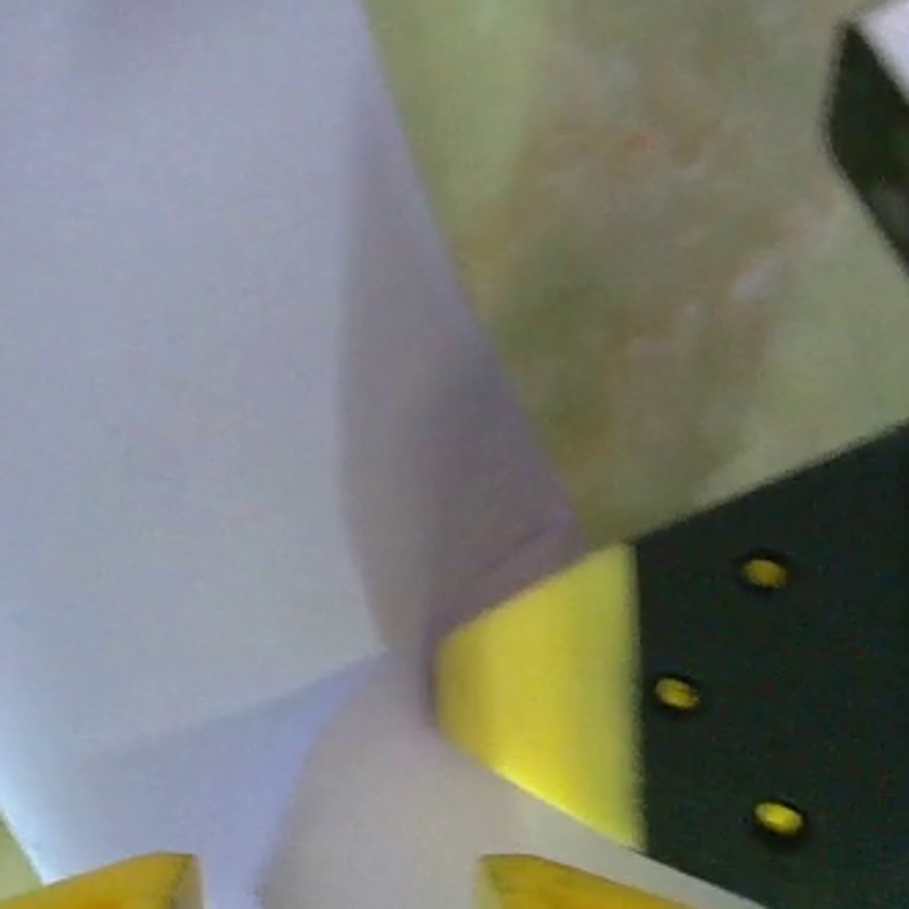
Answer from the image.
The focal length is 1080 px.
Input: How much approach distance remains between the fingertips and the paper at (64, 243)?
Output: 71 mm
Input: Is the robot's tool lined up with the paper at (64, 243), allowing 30 mm of error?
Output: No
